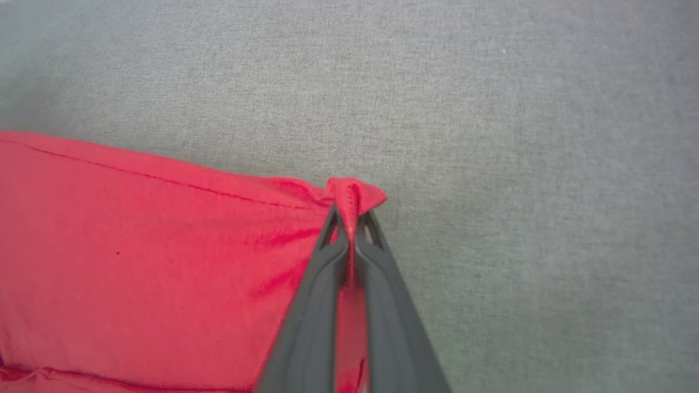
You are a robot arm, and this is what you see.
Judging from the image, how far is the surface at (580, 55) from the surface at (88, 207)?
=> 33.6 centimeters
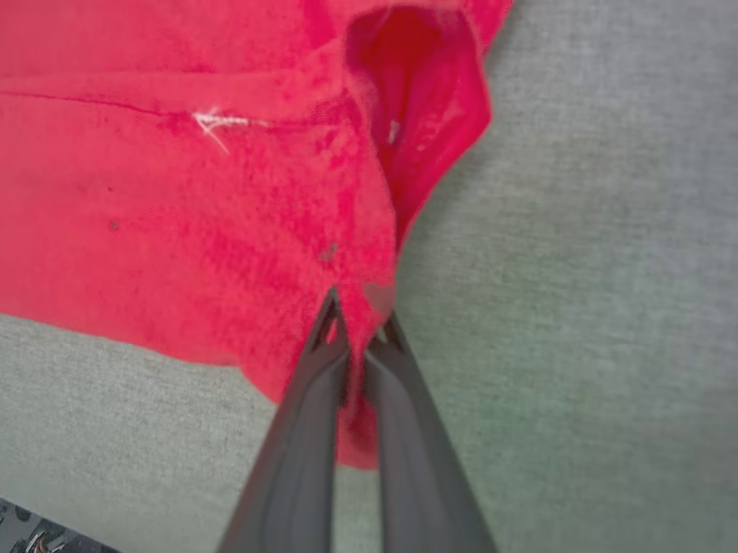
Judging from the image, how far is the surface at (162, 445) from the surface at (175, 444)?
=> 0.6 centimeters
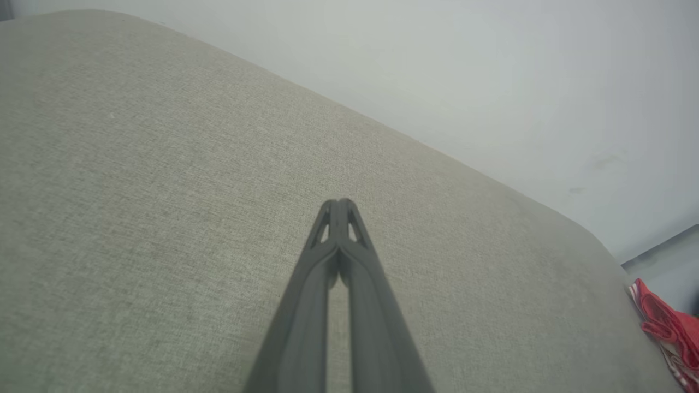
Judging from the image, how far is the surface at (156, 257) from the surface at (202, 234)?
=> 3.0 centimeters
